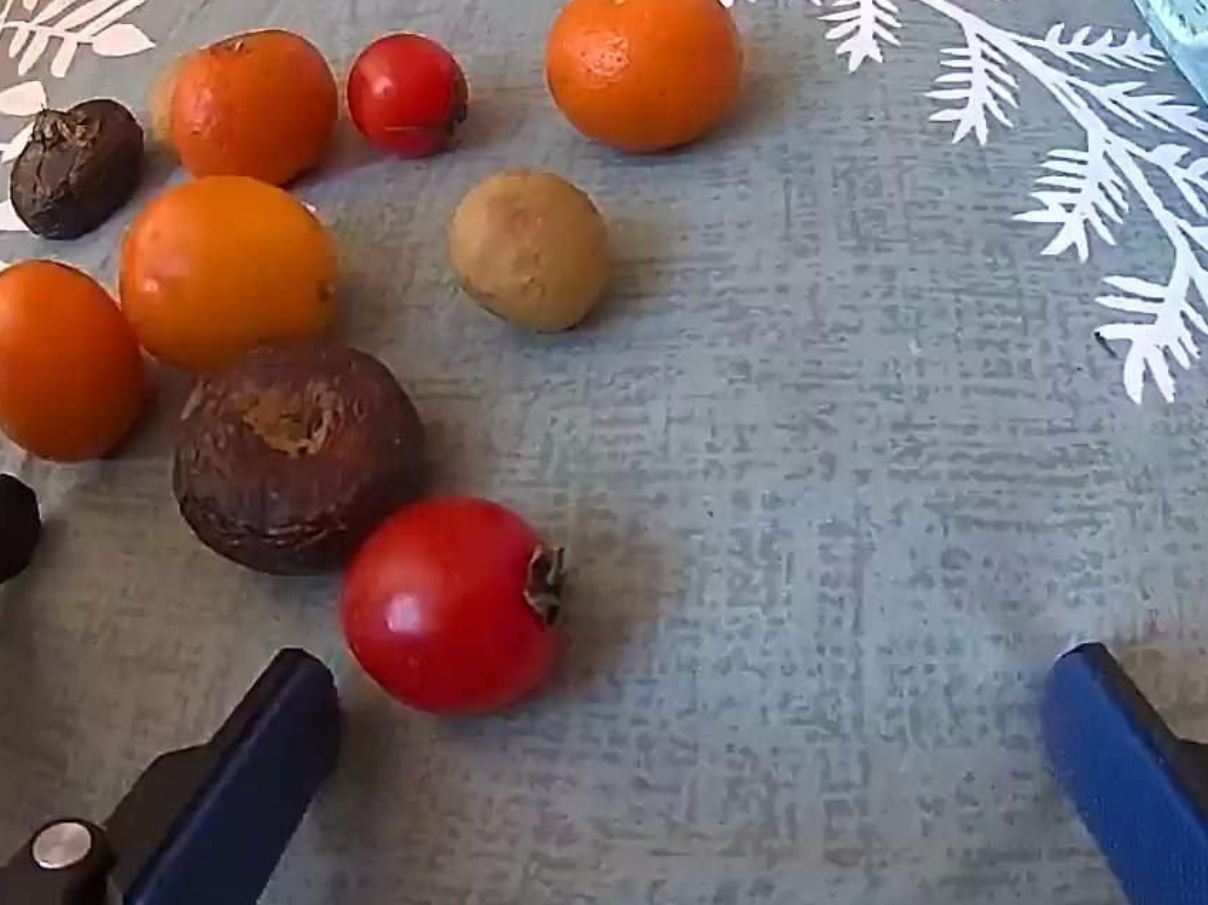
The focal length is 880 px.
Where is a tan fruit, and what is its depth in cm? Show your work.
Location: (531, 248)
Edges: (459, 206), (608, 292)
Span in pixels = √((608 − 459)² + (292 − 206)²) = 172 px
Actual span ≈ 2.8 cm
Distance from the camera = focal length × actual span / span in pixels = 880 × 2.8 / 172 = 14.3 cm
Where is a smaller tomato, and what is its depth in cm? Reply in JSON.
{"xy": [407, 96], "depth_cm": 16.5}
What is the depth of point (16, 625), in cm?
12.0
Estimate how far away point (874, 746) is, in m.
0.104
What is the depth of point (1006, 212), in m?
0.157
